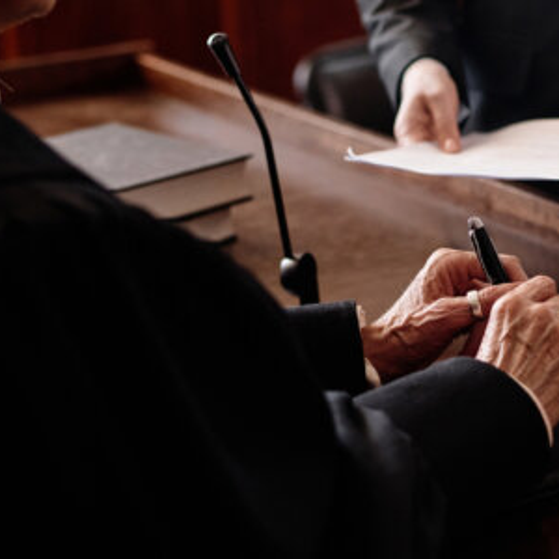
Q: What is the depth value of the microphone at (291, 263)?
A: 136.9 cm
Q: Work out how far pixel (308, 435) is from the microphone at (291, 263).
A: 46.2 cm
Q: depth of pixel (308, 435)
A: 91.9 cm
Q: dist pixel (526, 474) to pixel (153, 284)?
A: 26.4 cm
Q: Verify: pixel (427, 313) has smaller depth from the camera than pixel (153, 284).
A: no
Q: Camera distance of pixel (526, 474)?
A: 105.5 cm
